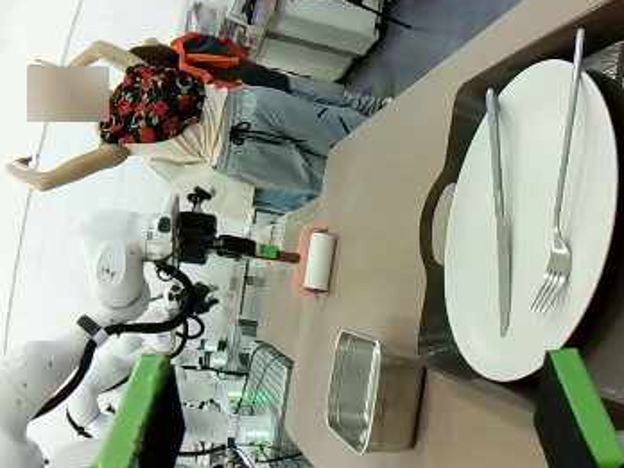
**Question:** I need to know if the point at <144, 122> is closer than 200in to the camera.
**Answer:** Yes

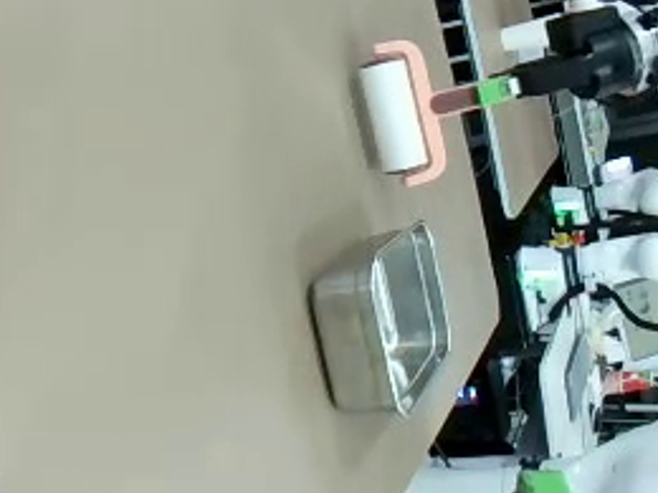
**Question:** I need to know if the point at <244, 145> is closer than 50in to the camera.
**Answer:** Yes

